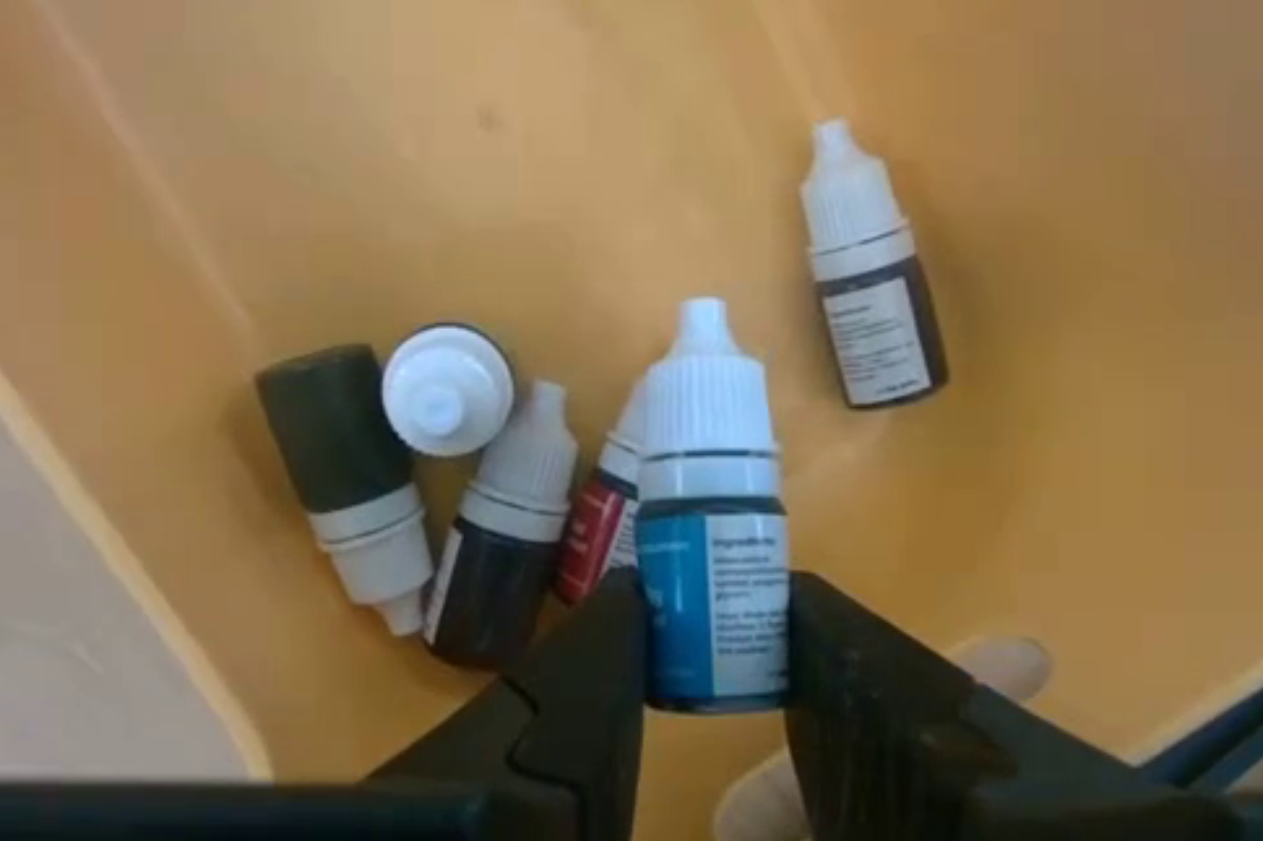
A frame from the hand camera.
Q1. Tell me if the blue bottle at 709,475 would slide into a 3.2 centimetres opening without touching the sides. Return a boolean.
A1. true

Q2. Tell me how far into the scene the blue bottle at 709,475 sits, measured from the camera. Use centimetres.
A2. 9.5 centimetres

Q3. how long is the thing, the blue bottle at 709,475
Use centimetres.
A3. 4.9 centimetres

